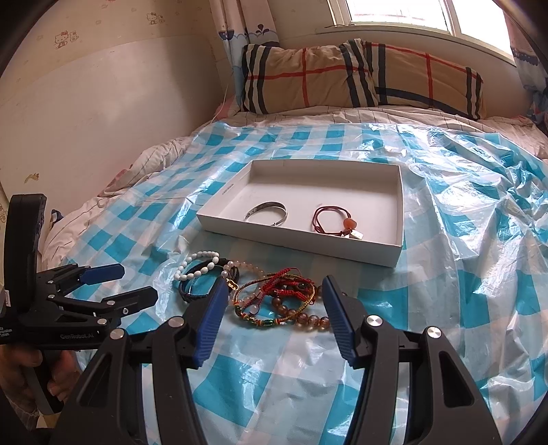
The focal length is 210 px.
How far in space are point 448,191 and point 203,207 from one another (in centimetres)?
39.0

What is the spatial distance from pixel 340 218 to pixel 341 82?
74.0cm

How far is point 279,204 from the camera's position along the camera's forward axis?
324 millimetres

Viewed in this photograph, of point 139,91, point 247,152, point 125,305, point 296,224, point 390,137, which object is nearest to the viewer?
point 125,305

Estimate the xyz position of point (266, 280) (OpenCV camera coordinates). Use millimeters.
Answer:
(-10, 55, 225)

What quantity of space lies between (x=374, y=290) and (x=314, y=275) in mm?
68

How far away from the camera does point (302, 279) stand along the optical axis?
0.687ft

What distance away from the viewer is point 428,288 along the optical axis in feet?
0.50

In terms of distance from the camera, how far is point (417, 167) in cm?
30.1

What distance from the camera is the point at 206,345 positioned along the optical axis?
7.3 centimetres

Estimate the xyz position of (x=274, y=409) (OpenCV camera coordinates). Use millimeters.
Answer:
(-1, 129, 110)

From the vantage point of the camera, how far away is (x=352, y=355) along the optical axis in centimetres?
6.4

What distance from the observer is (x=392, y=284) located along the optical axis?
18.6 centimetres

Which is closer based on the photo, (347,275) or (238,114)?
(347,275)

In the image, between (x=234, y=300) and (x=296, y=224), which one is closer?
(x=234, y=300)

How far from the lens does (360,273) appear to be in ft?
0.69

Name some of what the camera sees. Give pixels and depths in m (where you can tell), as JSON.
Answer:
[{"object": "white shallow box", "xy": [301, 246], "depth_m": 0.245}, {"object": "silver bangle", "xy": [271, 205]}, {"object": "orange pendant", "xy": [350, 224], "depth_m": 0.250}, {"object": "plaid pillow", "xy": [360, 79], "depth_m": 0.648}]

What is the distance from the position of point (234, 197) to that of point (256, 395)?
0.32 m
